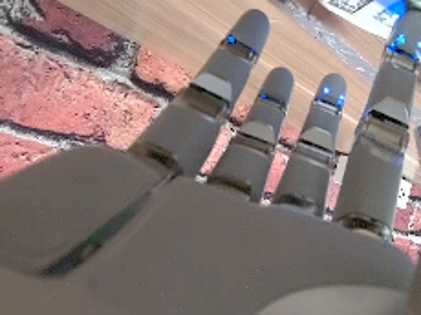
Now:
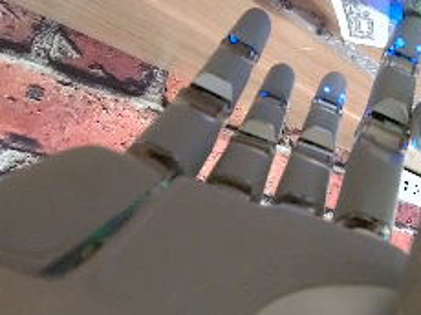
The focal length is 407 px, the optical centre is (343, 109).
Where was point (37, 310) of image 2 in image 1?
on the gripper
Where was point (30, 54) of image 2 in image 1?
out of view
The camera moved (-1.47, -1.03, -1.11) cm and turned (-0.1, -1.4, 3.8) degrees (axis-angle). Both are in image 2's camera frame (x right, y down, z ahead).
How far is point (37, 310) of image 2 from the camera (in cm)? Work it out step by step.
In image 1: it moves with the camera, so can't triangulate
Depth by eye ~ 4.8 cm
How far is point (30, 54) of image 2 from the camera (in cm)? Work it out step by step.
In image 1: out of view, so can't triangulate
Depth by eye ~ 32.7 cm
